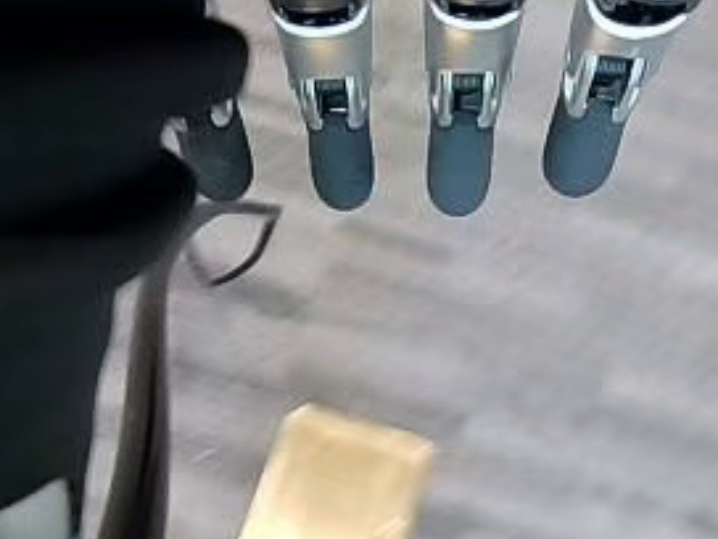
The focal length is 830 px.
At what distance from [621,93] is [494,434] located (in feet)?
1.702

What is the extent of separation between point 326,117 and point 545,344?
0.521 m

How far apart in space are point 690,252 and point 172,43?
66.0 cm

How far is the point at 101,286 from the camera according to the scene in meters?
0.075

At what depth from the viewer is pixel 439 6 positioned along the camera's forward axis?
5.39 inches

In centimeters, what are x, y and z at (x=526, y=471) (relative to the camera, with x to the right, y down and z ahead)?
(13.1, 15.8, 63.0)

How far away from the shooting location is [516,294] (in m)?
0.666

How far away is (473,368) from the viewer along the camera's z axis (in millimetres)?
651

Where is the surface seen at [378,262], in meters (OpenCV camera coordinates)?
(0.016, -0.004, 0.678)

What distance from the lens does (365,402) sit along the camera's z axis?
0.649m

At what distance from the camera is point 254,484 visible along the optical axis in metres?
0.637

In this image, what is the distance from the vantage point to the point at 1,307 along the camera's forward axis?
0.068 metres

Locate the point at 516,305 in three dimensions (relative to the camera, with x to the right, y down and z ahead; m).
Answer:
(0.126, 0.029, 0.663)

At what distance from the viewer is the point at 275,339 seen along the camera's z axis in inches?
26.17

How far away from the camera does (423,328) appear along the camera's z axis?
2.174ft

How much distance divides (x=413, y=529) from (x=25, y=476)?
581 mm
